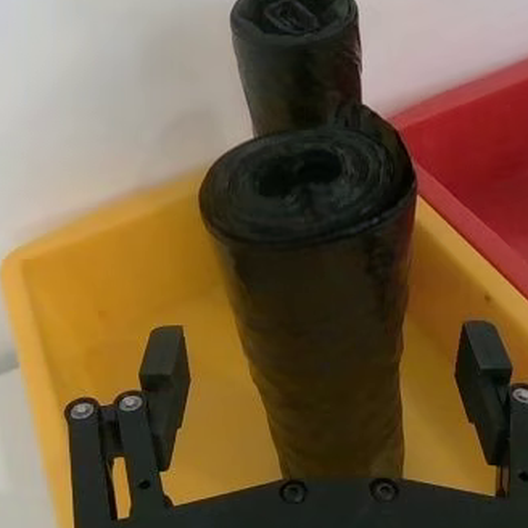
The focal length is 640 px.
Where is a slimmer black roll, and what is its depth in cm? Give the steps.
Pixel: (297, 44)
Opposite edges: (237, 62), (359, 42)
Span in pixels = √((359 − 237)² + (62 − 42)²) = 124 px
True span ≈ 4.3 cm
Distance = focal length × true span / span in pixels = 640 × 4.3 / 124 = 22.2 cm
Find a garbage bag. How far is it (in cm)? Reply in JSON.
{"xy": [316, 287], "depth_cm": 15.2}
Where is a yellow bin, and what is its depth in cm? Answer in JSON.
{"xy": [97, 303], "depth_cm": 33.8}
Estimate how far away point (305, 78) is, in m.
0.213
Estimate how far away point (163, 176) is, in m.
0.331
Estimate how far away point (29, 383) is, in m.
0.246
